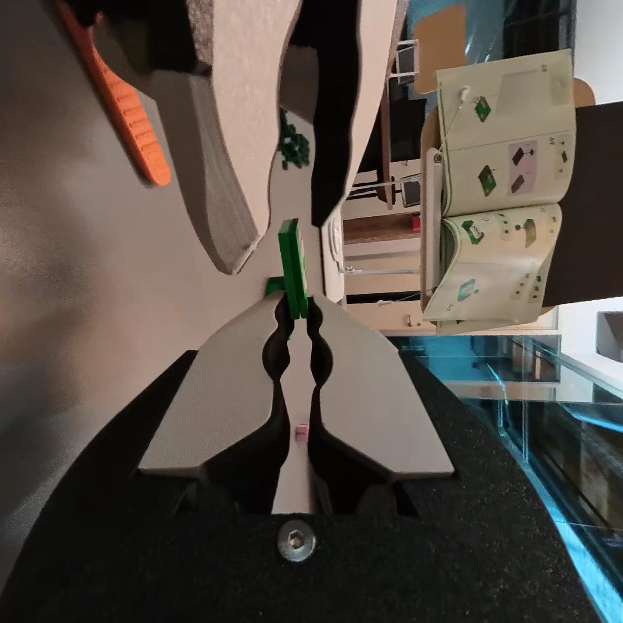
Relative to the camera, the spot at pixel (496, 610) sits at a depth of 42 mm.
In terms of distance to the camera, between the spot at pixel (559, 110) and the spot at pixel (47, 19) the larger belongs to the spot at pixel (559, 110).
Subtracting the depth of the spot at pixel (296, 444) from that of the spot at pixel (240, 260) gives -241 mm.
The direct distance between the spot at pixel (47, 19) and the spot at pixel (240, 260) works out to 108 mm.
